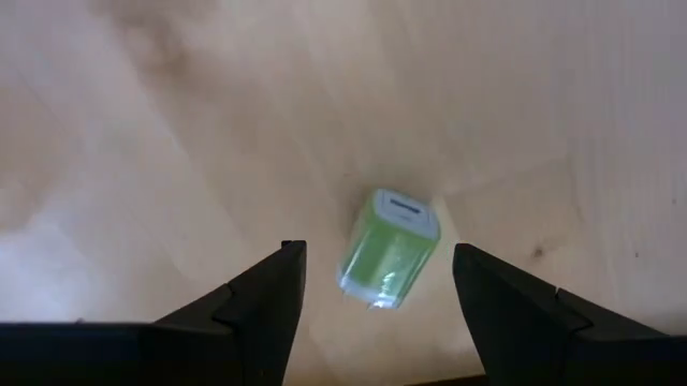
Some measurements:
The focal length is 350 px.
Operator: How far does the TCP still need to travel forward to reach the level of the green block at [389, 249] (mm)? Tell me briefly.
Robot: That'd be 13 millimetres.
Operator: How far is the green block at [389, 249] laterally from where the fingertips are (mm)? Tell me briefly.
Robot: Estimate: 5 millimetres to the right.
